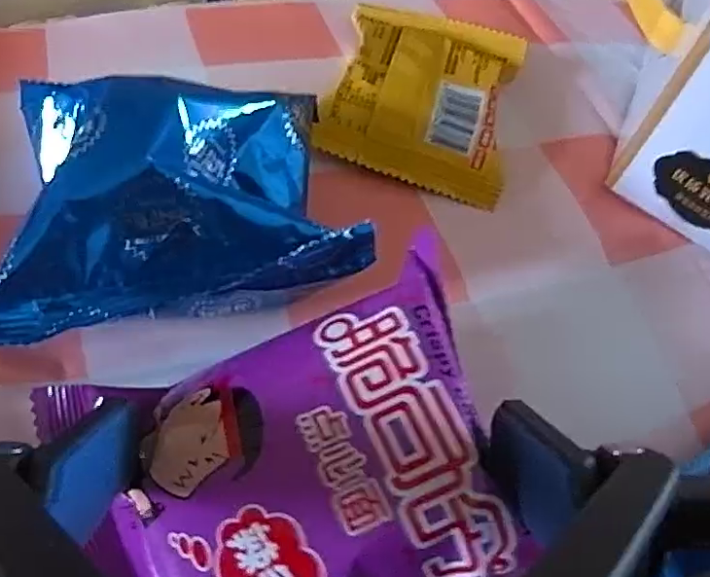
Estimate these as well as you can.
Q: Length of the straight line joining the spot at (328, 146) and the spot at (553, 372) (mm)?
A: about 99 millimetres
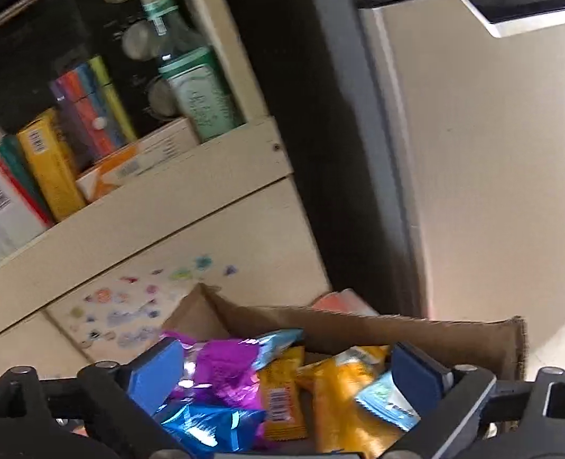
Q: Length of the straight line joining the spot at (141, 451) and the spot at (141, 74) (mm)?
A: about 366 millimetres
